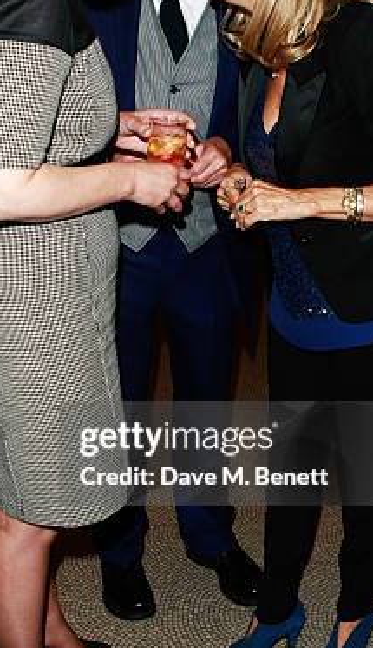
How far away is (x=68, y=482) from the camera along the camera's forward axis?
61.4 inches

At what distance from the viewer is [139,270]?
2170 millimetres

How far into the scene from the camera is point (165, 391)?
3651 millimetres

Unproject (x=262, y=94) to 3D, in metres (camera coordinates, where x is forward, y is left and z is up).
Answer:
(1.85, -0.16, 0.47)

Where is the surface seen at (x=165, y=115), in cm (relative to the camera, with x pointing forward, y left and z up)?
(187, 4, 44)

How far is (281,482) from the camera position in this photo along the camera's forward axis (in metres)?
2.05

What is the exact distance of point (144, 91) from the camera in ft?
6.84

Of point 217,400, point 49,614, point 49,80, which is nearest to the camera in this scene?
point 49,80

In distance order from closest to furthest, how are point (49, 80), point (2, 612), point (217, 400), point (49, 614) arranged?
point (49, 80) → point (2, 612) → point (49, 614) → point (217, 400)

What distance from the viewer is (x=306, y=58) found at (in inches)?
65.8

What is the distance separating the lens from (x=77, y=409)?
5.11ft

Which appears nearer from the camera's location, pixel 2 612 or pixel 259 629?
pixel 2 612

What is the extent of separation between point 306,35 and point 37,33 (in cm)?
57

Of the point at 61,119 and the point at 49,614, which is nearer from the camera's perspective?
the point at 61,119

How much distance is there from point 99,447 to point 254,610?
93 cm

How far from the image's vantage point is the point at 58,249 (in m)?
1.48

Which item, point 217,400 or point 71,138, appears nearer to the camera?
point 71,138

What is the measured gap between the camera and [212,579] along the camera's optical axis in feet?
8.09

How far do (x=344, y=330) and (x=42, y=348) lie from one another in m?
0.63

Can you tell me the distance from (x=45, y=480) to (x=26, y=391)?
0.16 m

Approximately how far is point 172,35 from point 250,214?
2.03ft

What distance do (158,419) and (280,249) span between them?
157 centimetres

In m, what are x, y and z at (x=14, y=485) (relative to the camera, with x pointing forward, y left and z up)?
(1.55, 0.29, -0.27)
